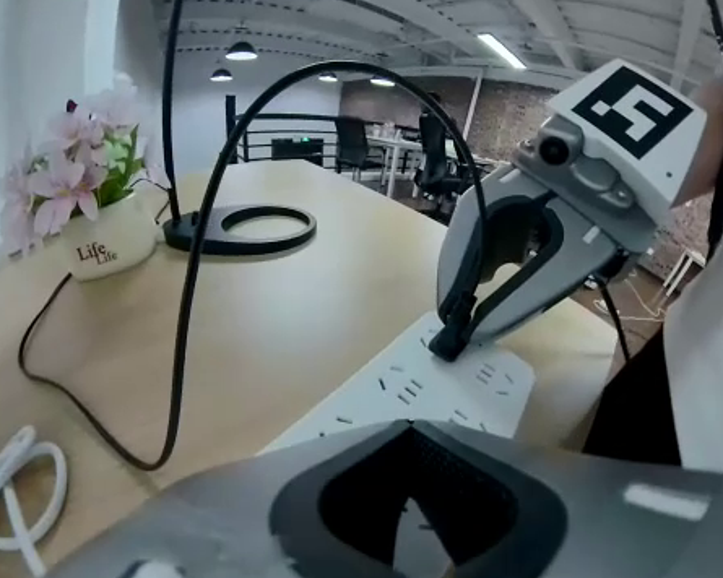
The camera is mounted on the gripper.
Quick check: how far is the power strip at x=411, y=400 from the surface at x=512, y=181?

approximately 14.8 cm

Compute the depth of the surface at x=512, y=181 in camera coordinates.

approximately 13.3 cm

How far back from the lens is the power strip at x=411, y=400?

approximately 11.9 cm

Compute the depth of the surface at x=520, y=93 in camera coordinates.

approximately 276.9 cm

What depth would a depth sensor at the camera report for the surface at x=364, y=137?

approximately 231.1 cm

Along the viewing direction, how far away is the surface at x=415, y=340?

approximately 15.4 cm

